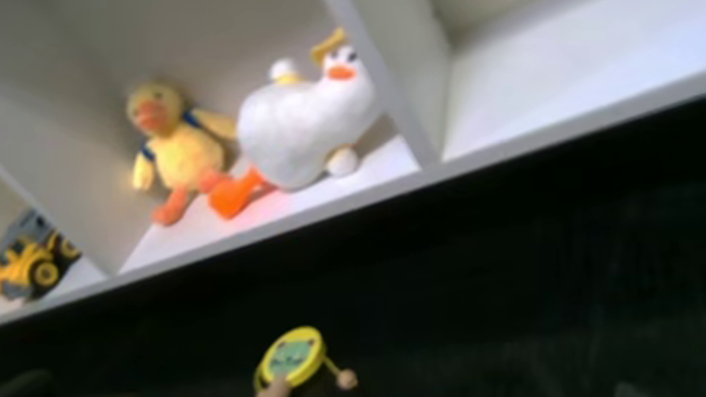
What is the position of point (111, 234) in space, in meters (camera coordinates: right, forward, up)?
(-0.224, 0.452, -0.033)

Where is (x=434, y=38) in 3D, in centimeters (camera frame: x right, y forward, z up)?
(6.0, 40.4, 12.2)

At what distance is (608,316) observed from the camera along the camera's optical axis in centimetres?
28.0

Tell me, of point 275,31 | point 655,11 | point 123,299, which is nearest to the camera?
point 655,11

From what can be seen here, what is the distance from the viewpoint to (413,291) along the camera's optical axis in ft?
1.214

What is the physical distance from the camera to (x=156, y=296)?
0.590m

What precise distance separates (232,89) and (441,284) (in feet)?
0.853

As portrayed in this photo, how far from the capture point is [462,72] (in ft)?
1.304

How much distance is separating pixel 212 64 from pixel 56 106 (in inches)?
5.65

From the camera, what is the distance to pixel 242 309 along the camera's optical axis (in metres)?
0.468

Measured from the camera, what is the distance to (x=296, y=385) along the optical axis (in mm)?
341

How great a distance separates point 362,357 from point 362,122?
0.519 ft

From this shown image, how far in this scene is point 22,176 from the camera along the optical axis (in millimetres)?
394

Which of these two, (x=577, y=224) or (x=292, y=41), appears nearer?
(x=577, y=224)

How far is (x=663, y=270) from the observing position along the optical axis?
0.943 feet

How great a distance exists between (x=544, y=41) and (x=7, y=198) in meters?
0.750

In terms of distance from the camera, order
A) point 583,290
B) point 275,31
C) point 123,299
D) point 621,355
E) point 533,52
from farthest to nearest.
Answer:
point 123,299 > point 275,31 > point 533,52 > point 583,290 > point 621,355

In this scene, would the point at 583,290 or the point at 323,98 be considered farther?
the point at 323,98

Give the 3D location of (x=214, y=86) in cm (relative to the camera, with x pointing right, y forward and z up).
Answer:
(-13.0, 47.2, 10.4)

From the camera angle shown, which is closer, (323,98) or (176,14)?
(323,98)

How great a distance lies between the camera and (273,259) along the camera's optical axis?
50.9 centimetres

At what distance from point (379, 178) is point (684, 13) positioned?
7.44 inches

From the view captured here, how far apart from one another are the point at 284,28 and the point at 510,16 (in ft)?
0.602
